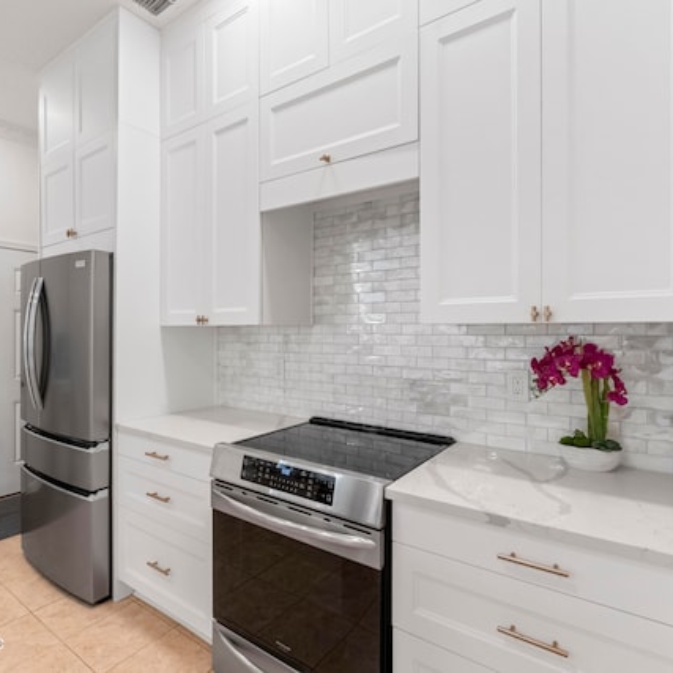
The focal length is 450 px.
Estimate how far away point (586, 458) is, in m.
1.433
